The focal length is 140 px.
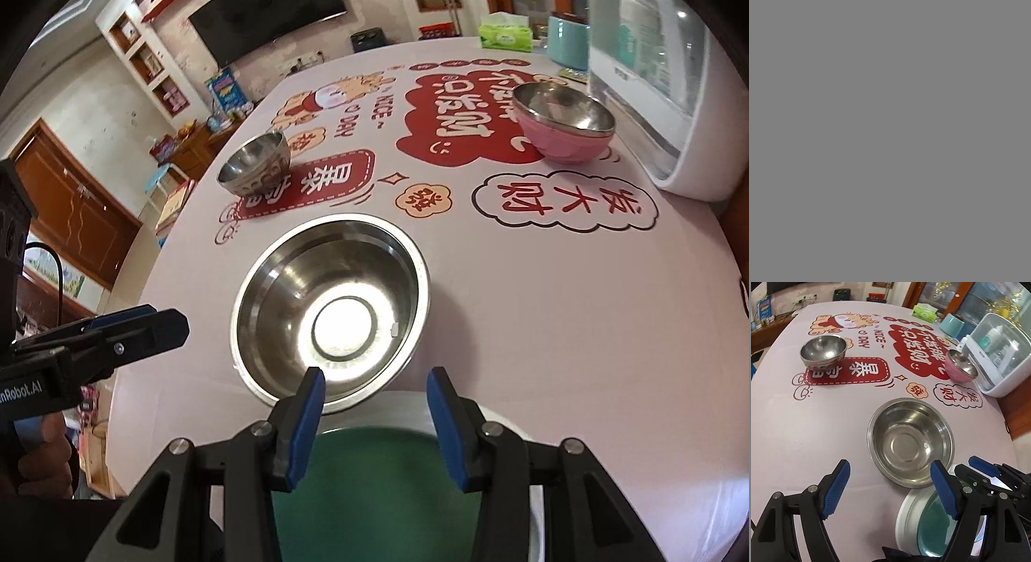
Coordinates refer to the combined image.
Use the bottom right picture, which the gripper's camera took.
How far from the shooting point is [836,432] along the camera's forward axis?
0.748 feet

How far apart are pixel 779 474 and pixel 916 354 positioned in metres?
0.48

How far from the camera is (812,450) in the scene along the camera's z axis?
20.2 cm

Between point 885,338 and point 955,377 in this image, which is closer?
point 955,377

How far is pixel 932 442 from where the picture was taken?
25.7 centimetres

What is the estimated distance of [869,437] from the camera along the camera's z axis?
0.19 m

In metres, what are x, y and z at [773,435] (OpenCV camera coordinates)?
(-0.225, 0.024, 0.187)

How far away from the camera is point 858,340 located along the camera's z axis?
35.8 centimetres

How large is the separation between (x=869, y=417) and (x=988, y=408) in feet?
1.38

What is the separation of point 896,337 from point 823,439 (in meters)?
0.41

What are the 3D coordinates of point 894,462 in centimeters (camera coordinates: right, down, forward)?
(0.6, 7.2, 23.2)

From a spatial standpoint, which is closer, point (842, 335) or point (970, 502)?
point (970, 502)

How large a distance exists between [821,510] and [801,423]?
0.21 m

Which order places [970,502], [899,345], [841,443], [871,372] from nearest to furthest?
[970,502], [841,443], [871,372], [899,345]

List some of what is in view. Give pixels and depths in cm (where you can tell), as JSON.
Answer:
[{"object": "small steel bowl", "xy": [823, 352], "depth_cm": 26.1}, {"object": "pink printed table", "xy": [801, 432], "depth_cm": 20.8}, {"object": "clear lid", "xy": [999, 355]}, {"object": "wide steel bowl", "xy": [910, 442], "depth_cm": 25.6}, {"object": "green tissue pack", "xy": [925, 312]}, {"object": "teal container", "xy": [952, 325], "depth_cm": 53.3}]

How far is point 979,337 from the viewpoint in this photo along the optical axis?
1.222 ft

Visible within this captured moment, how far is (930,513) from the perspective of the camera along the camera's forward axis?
17.2 centimetres

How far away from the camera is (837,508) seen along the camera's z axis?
172 mm
